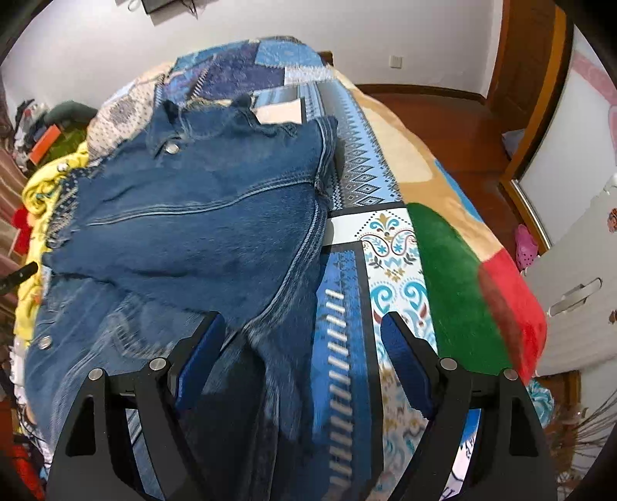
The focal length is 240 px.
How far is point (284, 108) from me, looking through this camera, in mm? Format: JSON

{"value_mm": 329}

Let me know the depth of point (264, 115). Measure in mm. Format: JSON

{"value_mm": 329}

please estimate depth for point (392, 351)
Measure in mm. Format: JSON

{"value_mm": 95}

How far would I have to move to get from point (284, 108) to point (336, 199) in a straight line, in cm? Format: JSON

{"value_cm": 22.7}

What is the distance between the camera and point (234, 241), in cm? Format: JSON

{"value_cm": 16.7}

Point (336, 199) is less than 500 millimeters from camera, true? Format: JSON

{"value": true}

